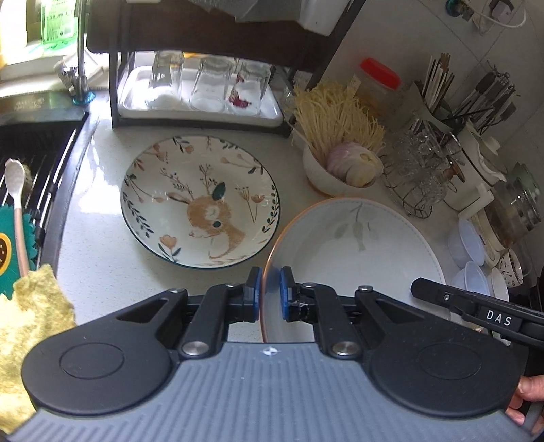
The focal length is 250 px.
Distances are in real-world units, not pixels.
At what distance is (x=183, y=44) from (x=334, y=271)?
0.37 meters

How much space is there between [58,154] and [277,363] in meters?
0.40

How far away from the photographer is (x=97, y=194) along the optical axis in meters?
0.26

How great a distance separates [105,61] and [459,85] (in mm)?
891

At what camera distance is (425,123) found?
1.389 ft

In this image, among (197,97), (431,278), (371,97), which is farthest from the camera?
(371,97)

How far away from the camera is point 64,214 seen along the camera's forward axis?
0.23m

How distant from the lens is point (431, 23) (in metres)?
0.37

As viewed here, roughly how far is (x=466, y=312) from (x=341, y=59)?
0.52 meters

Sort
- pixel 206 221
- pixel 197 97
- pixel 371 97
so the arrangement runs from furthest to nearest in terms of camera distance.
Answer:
1. pixel 371 97
2. pixel 197 97
3. pixel 206 221

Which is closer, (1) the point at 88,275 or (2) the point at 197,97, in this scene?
(1) the point at 88,275

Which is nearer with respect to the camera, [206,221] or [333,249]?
[333,249]

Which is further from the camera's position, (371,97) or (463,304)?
(371,97)

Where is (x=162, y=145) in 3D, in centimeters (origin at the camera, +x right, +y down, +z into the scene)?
(-13.7, -8.6, 29.4)

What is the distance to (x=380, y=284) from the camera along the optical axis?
0.682 ft

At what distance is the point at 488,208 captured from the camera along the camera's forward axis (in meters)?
0.52

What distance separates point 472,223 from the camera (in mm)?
509

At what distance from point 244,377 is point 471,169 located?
66.3cm

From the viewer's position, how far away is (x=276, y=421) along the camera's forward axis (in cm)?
3.6

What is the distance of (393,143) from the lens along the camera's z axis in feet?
1.49

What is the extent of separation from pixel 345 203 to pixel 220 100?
308 mm

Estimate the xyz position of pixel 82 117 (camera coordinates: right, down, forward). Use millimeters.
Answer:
(-299, -152, 302)

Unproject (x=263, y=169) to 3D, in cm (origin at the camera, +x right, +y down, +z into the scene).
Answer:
(-1.0, -5.7, 33.0)
